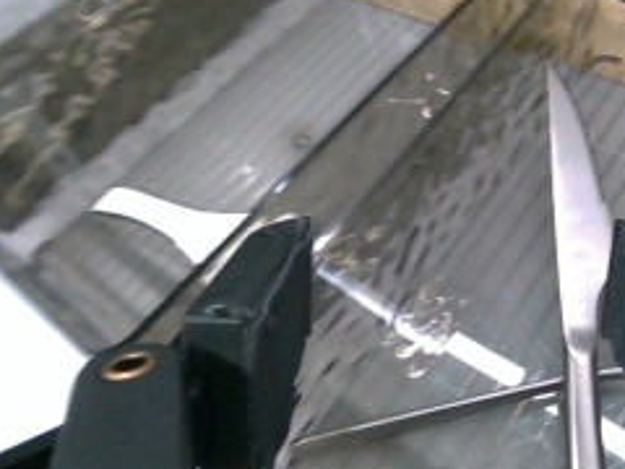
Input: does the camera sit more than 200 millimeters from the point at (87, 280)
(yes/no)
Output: Yes
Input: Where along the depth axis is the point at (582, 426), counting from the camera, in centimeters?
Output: Approximately 17.5 centimeters
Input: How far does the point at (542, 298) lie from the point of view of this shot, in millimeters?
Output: Approximately 213 millimeters
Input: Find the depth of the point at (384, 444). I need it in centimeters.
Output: Approximately 20.2 centimeters
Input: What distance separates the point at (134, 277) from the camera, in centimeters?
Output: Approximately 28.0 centimeters
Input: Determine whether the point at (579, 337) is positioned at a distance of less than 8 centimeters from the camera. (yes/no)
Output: No
